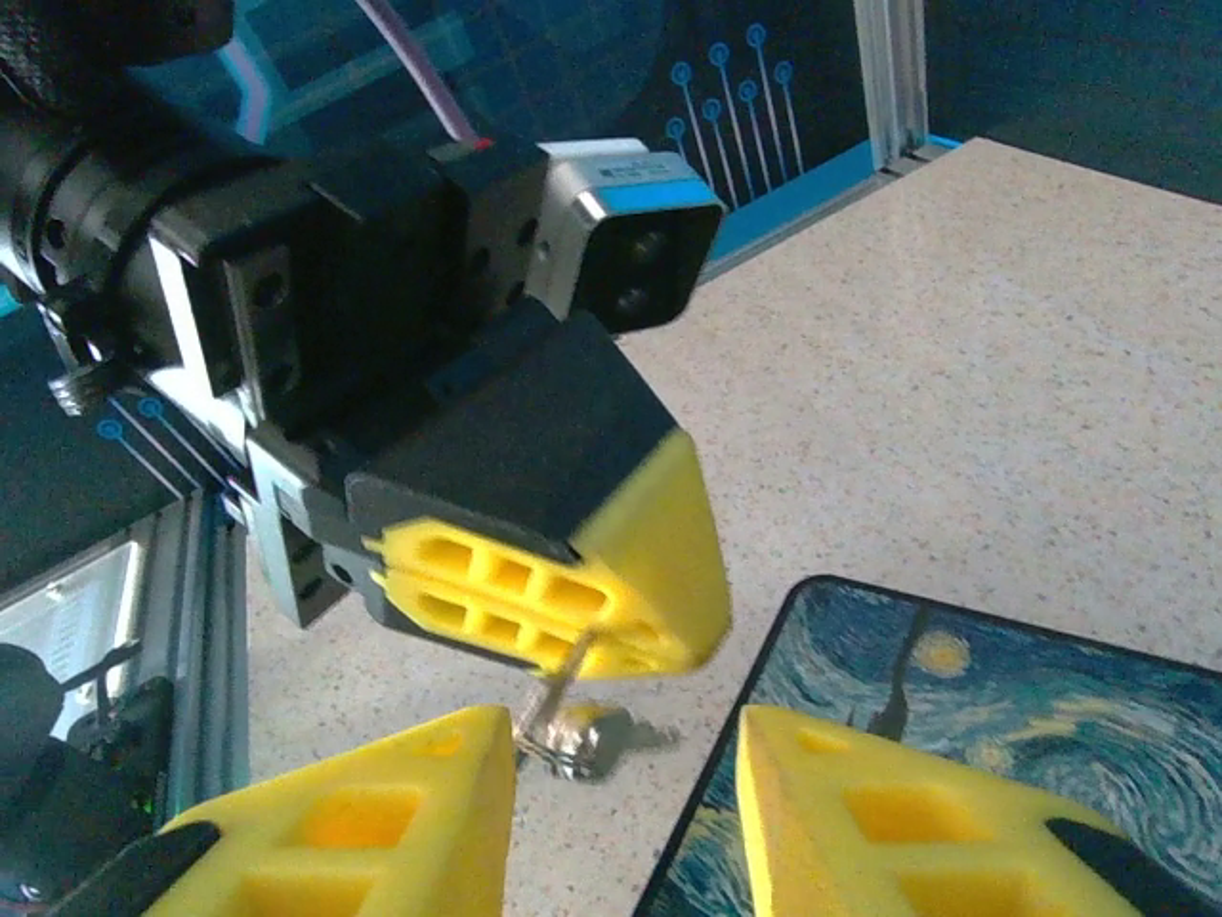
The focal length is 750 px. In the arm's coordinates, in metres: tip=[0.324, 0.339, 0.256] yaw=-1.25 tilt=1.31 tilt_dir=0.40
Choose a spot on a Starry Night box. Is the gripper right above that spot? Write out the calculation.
Starry Night box: pixel (955, 707)
Going straight down, the gripper lands: below the image
Offset right in the image ≈ 0.063 m
Offset up in the image ≈ 0.080 m
Image right, in the arm's axes = (cos(yaw), sin(yaw)) = (cos(-1.25), sin(-1.25)) = (0.315, -0.949)
Image up, in the arm's axes = (-sin(yaw), cos(yaw)) = (0.949, 0.315)
Move = offset right × image right + offset up × image up = 0.063 × (0.315, -0.949) + 0.080 × (0.949, 0.315) = (0.096, -0.035) m
Target = tip + move = (0.324, 0.339) + (0.096, -0.035) = (0.420, 0.304) m
Distance to move = √(0.096² + (-0.035)²) = 0.102 m
Lined up (within 0.02 m)? 0.102 ≥ 0.02, so no
